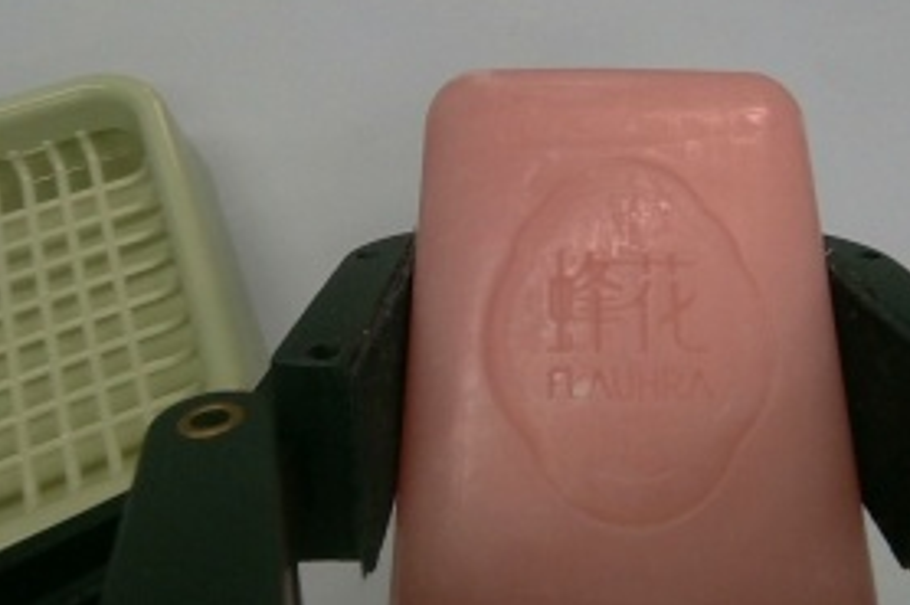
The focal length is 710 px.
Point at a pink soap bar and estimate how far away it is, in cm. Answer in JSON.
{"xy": [633, 505], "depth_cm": 7.3}
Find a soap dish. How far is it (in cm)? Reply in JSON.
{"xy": [44, 315], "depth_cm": 17.6}
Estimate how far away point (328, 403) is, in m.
0.07
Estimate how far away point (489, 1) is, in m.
0.26
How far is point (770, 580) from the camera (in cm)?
7.1
